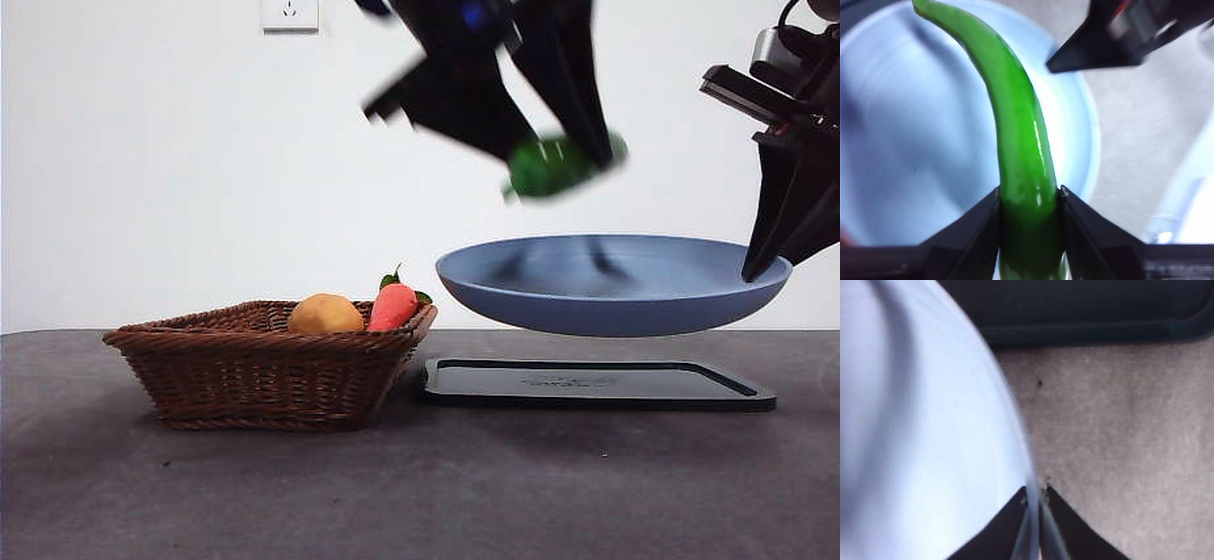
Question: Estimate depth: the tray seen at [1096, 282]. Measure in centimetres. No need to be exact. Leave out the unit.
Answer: 22

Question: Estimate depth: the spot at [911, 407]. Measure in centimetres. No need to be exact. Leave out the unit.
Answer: 16

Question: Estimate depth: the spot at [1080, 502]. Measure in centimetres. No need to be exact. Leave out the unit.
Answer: 23

